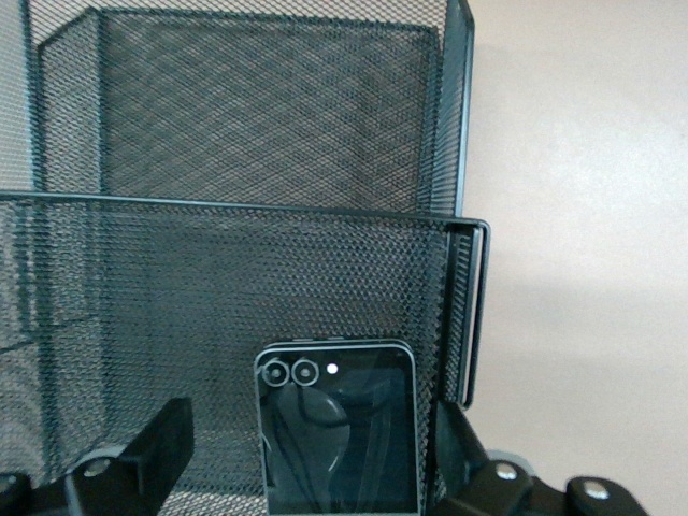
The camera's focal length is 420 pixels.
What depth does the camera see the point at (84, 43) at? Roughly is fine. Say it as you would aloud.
Twenty-eight centimetres
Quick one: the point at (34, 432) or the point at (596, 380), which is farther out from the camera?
The point at (596, 380)
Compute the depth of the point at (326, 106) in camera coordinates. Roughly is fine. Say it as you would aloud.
Thirty centimetres
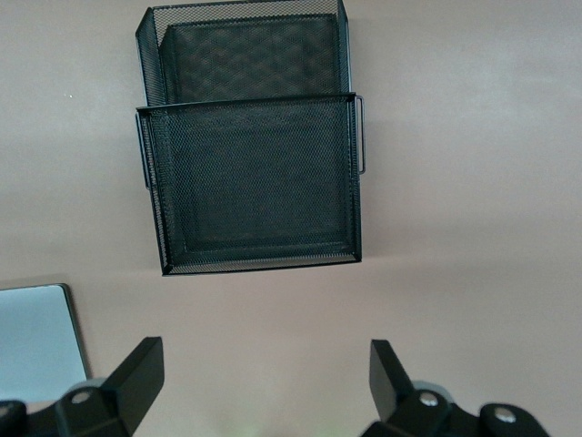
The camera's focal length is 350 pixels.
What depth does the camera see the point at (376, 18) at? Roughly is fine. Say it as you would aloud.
Fifty-one centimetres
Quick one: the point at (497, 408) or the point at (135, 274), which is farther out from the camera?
The point at (135, 274)
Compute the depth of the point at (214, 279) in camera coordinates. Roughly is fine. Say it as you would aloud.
Fifty-nine centimetres
